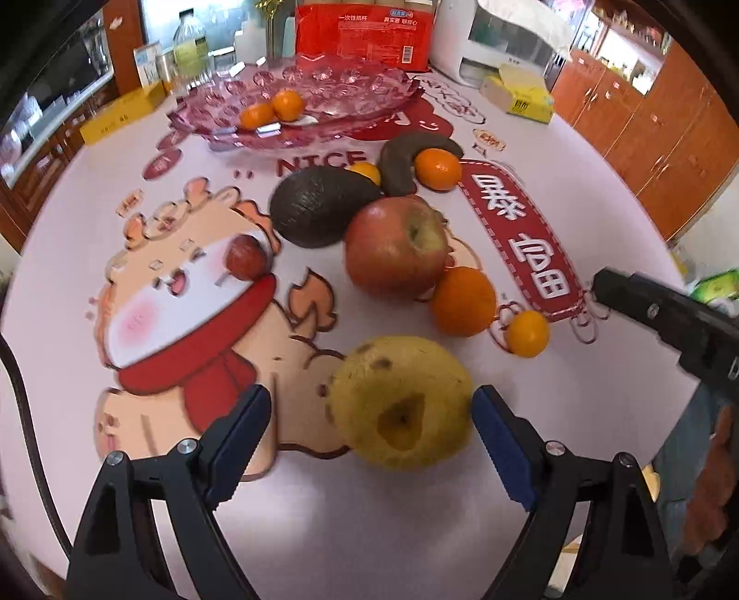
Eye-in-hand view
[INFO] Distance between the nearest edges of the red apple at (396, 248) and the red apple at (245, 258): 2.2 inches
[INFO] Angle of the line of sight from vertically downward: 28°
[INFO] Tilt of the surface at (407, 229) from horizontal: 24°
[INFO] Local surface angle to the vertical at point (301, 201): 59°
